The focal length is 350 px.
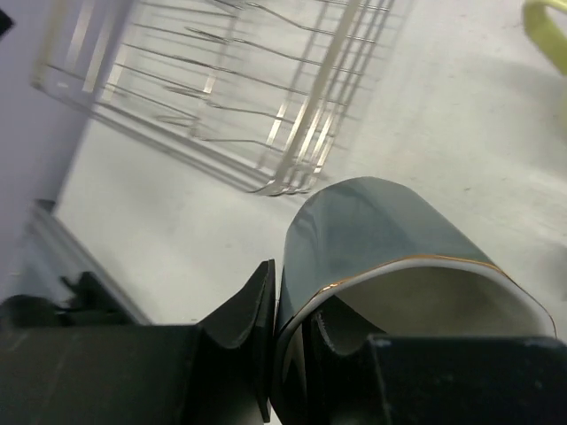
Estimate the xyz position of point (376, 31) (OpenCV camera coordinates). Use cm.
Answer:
(8.1, -17.6, 32.5)

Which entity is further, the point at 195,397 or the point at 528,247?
the point at 528,247

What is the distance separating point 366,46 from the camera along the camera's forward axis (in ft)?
1.079

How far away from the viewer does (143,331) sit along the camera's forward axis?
3.4cm

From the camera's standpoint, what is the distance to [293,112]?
36.3 cm

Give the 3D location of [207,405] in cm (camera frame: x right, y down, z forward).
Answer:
(-0.8, 1.8, 3.3)

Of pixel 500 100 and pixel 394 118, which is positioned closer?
pixel 500 100

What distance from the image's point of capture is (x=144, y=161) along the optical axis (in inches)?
18.66

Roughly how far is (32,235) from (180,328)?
713 mm

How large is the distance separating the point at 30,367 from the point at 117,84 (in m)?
0.581

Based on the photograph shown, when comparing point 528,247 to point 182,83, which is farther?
point 182,83

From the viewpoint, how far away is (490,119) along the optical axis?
273mm

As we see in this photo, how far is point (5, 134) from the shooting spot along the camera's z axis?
1.707 ft

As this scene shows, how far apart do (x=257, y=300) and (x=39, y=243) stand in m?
0.641

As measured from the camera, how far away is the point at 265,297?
9.9cm

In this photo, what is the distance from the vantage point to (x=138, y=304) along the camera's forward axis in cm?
45.7

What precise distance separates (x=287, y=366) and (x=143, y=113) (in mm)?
474
